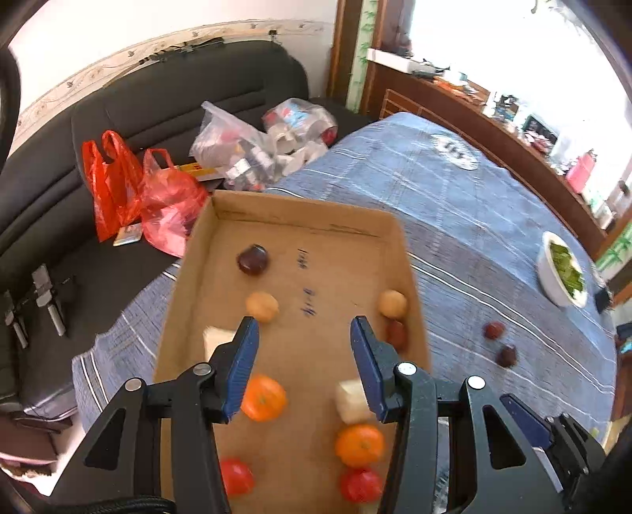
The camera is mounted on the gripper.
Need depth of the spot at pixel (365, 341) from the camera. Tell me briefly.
Estimated at 9.5 centimeters.
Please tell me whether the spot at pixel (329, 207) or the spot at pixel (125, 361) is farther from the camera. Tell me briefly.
The spot at pixel (329, 207), by depth.
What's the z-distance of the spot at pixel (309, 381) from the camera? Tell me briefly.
Looks like 18.0 centimeters.
